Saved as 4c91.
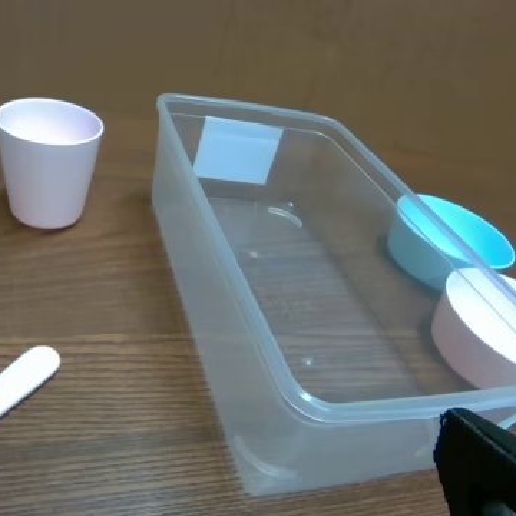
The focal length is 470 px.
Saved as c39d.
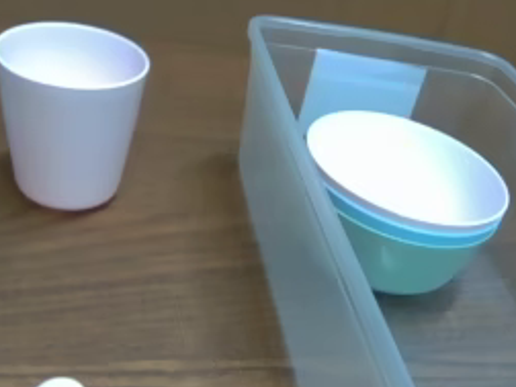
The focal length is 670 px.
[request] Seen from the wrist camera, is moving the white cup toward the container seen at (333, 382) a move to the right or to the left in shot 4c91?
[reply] right
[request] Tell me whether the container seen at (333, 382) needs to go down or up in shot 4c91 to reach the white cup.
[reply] up
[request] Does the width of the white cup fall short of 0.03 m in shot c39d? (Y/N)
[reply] N
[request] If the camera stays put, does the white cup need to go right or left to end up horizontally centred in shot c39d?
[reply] right
